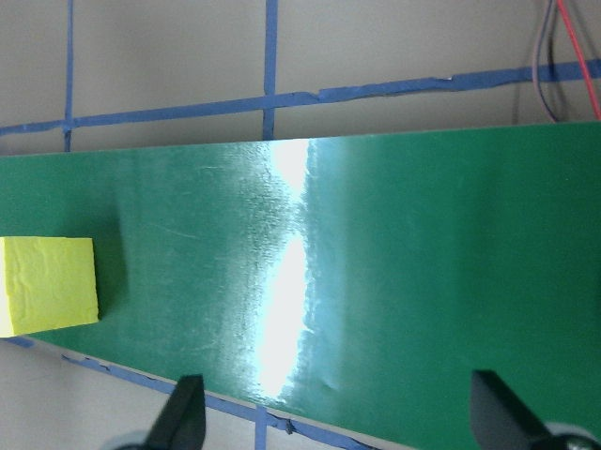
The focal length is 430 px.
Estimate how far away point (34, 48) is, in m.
0.469
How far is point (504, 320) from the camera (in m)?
0.193
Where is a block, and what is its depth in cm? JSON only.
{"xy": [48, 297], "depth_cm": 29.3}
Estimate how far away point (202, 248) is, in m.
0.273
